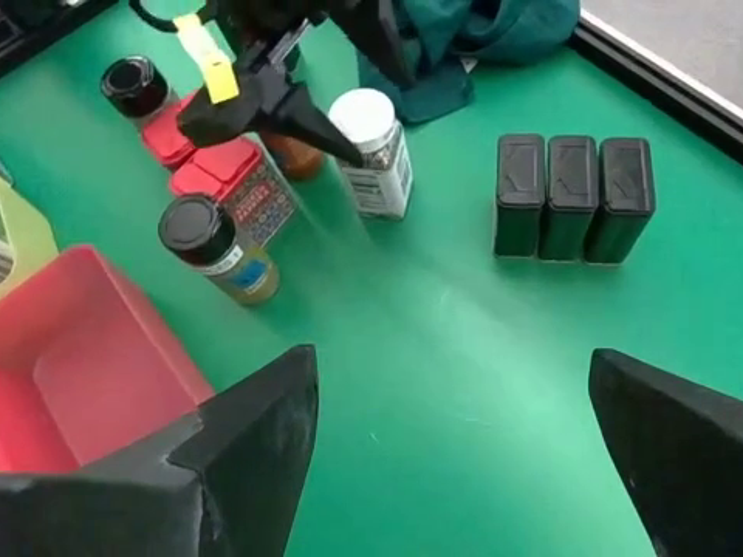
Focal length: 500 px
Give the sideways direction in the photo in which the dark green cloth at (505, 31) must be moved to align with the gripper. Left
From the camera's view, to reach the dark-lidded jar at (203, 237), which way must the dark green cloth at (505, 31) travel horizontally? Left
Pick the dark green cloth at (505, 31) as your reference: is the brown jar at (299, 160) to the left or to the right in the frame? Left
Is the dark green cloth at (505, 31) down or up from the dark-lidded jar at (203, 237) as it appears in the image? Up
